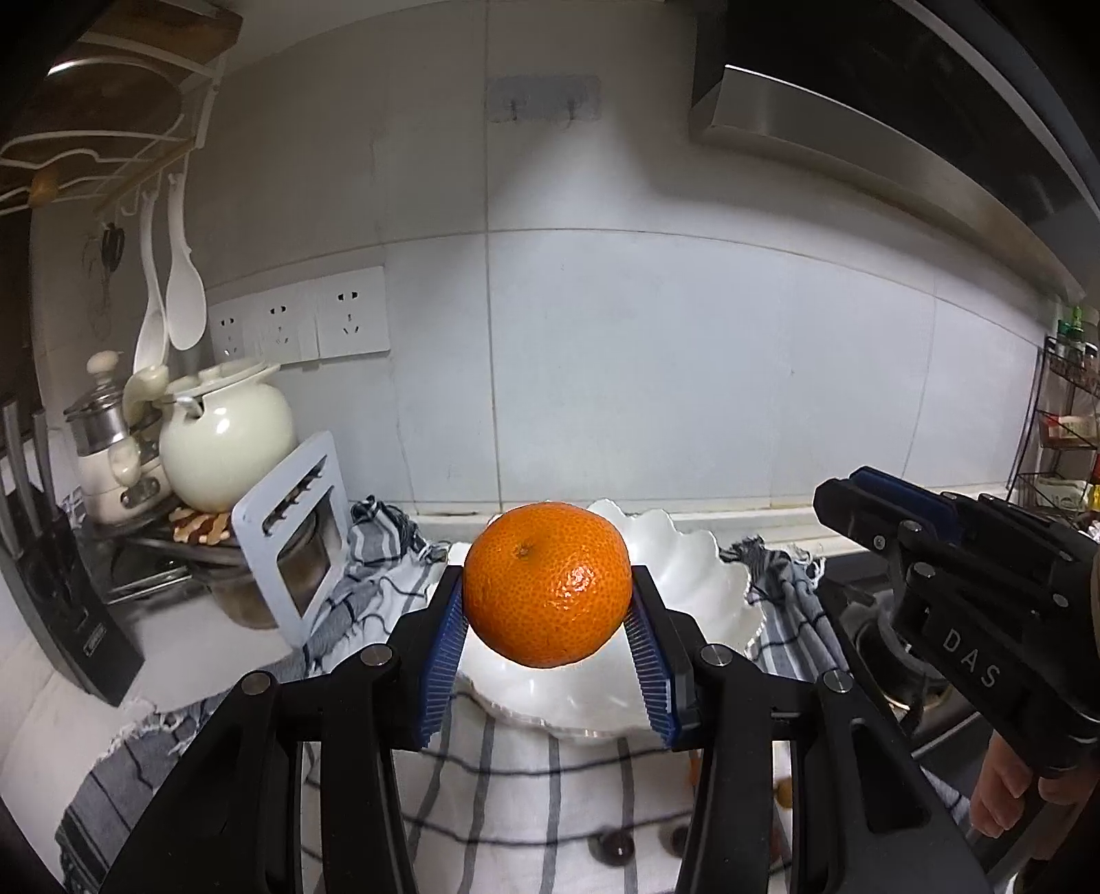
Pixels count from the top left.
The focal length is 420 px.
the on-screen vertical direction for getting the white scalloped bowl at 590,699 to the cream pot at 227,432 is up
Taking the white scalloped bowl at 590,699 as reference, the cream pot at 227,432 appears on the left side in the photo.
In the image, the cream pot at 227,432 is, relative to the large orange mandarin, on the left.
Vertical direction in the photo, the cream pot at 227,432 to the large orange mandarin: down.
Distance to the camera of the large orange mandarin, compared with the cream pot at 227,432: closer.
toward the white scalloped bowl at 590,699, the camera-relative depth direction for the large orange mandarin: farther
